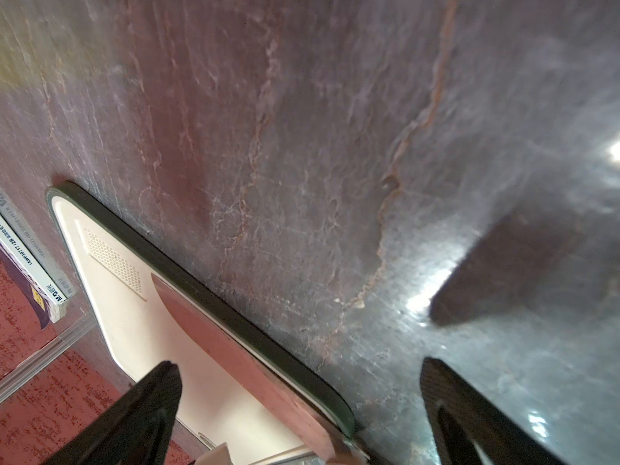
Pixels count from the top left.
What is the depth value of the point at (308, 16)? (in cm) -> approx. 6.8 centimetres
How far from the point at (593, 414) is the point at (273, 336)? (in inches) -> approx. 5.5 inches
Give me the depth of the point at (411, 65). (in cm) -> approx. 6.5 centimetres
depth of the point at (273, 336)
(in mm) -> approx. 165 millimetres
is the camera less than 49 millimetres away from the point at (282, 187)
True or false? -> false
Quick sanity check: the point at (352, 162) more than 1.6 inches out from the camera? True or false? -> true
